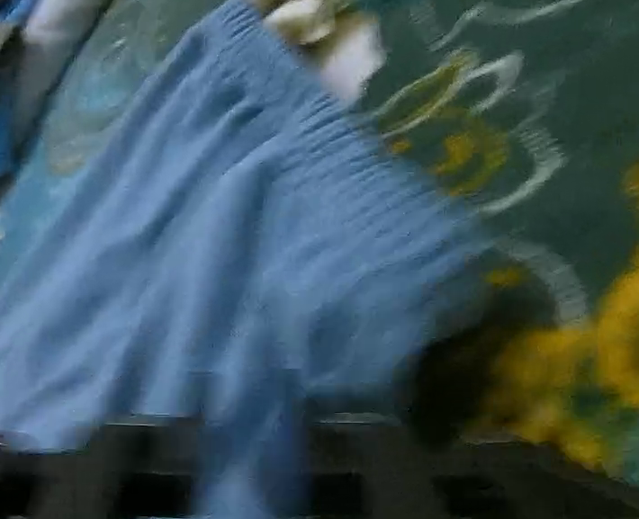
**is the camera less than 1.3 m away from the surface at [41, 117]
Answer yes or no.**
yes

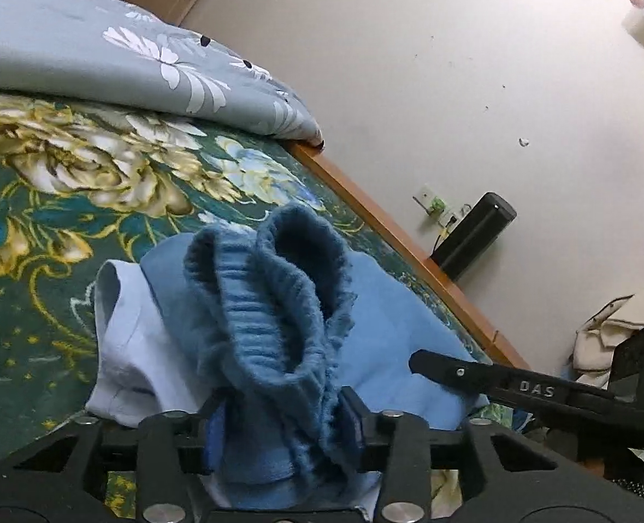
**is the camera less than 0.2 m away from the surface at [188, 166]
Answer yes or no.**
no

